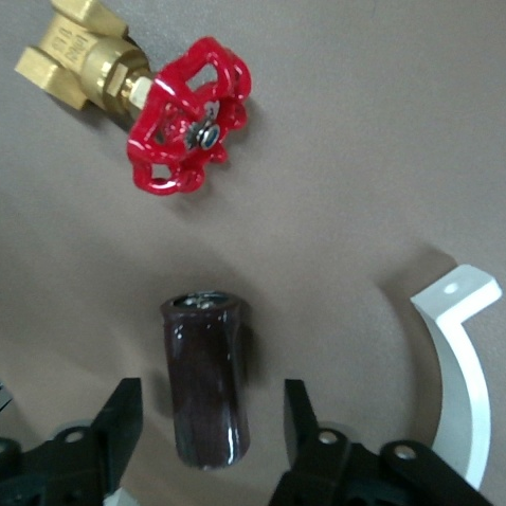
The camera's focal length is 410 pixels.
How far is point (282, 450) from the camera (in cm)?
18.2
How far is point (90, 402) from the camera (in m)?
0.179
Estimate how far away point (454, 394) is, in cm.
16.1
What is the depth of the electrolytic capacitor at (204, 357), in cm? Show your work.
Actual span: about 6.6 cm
Edges: (202, 291), (208, 469)
Span in the image = sqrt((208 - 202)^2 + (469 - 291)^2) = 178 px
Depth = focal length * actual span / span in the image = 410 * 6.6 / 178 = 15.2 cm
